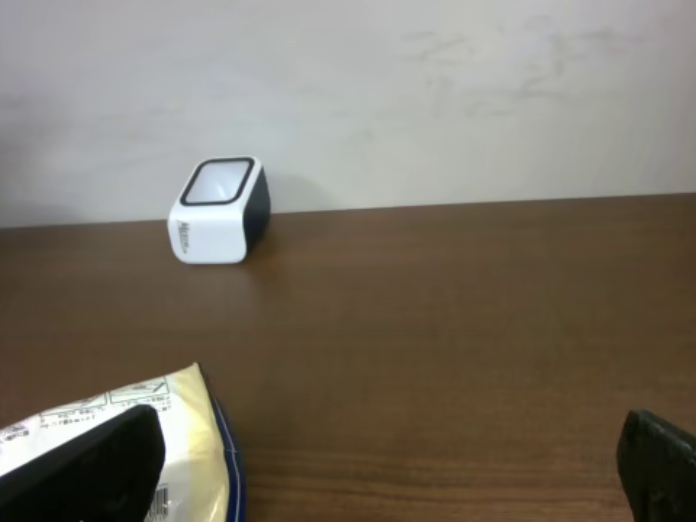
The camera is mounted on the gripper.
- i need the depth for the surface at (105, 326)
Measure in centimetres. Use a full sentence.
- The camera sees the surface at (105, 326) at a depth of 47.0 centimeters.
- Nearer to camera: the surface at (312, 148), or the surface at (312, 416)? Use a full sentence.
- In the depth comparison of the surface at (312, 148) and the surface at (312, 416), the closer one is the surface at (312, 416).
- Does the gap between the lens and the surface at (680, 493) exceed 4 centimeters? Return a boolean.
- true
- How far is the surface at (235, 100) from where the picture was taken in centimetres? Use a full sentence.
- The camera is separated from the surface at (235, 100) by 60.3 centimeters.
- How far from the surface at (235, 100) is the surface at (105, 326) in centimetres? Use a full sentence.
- The real-world distance between the surface at (105, 326) and the surface at (235, 100) is approximately 31.0 centimeters.
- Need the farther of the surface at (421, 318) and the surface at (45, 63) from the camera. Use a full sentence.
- Between the surface at (421, 318) and the surface at (45, 63), the one lying at greater depth is the surface at (45, 63).
